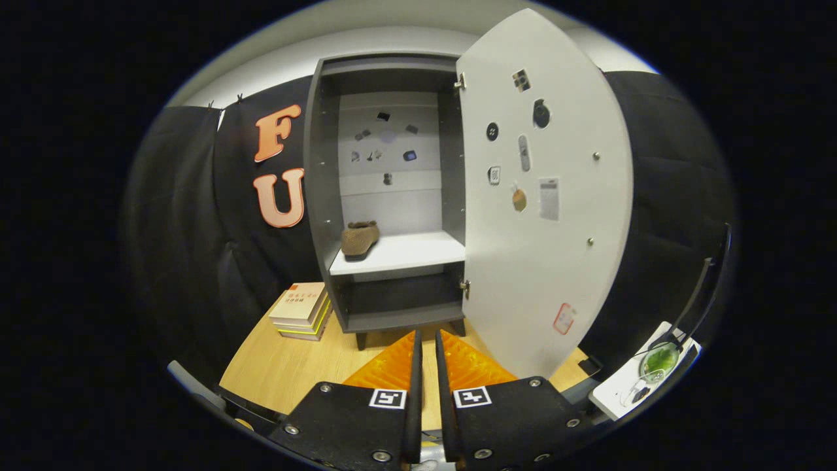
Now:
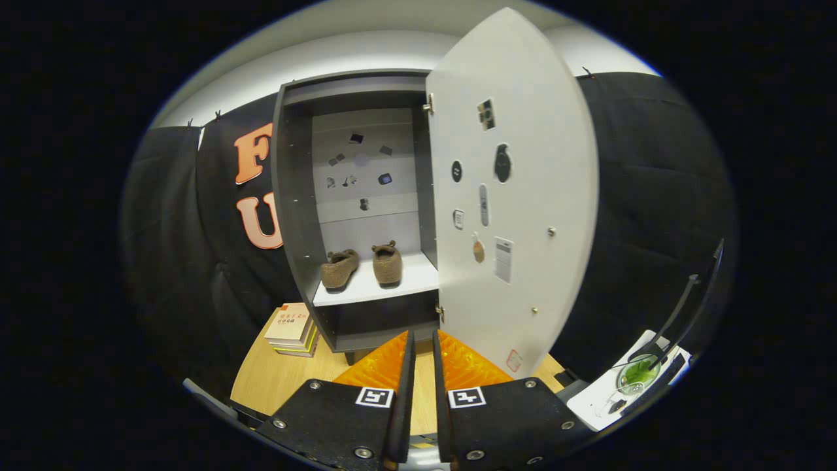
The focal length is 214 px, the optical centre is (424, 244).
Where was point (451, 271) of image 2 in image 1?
[481, 236]
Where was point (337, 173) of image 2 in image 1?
[362, 147]
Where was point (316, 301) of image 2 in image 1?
[333, 269]
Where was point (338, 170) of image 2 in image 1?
[363, 145]
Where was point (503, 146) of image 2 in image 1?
[540, 101]
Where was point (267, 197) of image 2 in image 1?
[286, 174]
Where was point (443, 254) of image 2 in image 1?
[473, 219]
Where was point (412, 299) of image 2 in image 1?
[434, 276]
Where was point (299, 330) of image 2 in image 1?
[307, 309]
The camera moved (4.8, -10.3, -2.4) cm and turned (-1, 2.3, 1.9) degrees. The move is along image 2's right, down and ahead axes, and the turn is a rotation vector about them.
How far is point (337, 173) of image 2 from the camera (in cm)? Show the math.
Same point in image 1: (362, 147)
Lens distortion: too large to triangulate
Depth ≈ 65.3 cm
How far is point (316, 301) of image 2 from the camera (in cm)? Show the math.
Same point in image 1: (333, 269)
Lens distortion: too large to triangulate
Depth ≈ 48.7 cm
